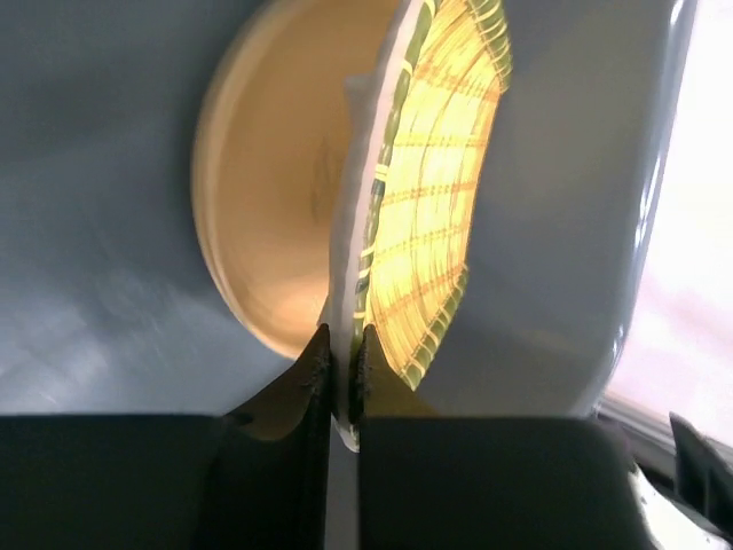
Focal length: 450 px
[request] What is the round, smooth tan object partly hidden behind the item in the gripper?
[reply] It is a plate.
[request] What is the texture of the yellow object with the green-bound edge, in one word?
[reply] Woven
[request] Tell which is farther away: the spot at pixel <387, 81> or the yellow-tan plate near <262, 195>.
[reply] The yellow-tan plate near <262, 195>.
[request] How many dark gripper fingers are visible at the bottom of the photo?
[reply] Two fingers
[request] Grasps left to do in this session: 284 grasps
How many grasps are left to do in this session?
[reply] 284 grasps
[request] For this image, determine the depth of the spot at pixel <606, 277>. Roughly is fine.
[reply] 31 centimeters.
